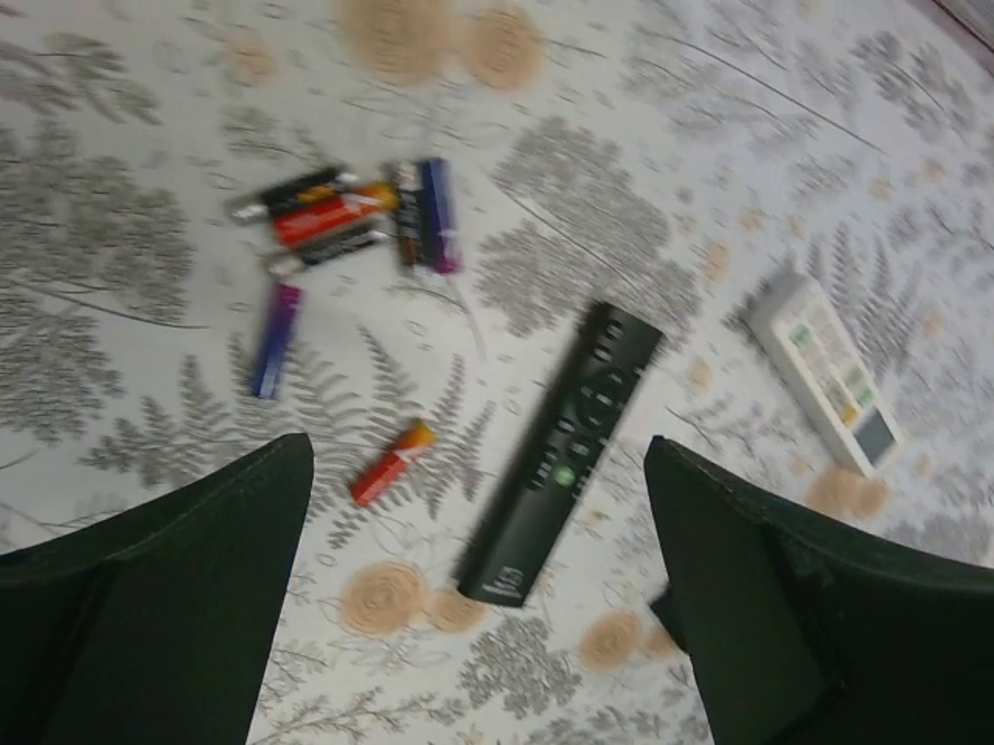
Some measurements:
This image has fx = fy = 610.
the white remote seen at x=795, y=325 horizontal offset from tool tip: Right 0.16 meters.
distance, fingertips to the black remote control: 0.13 meters.
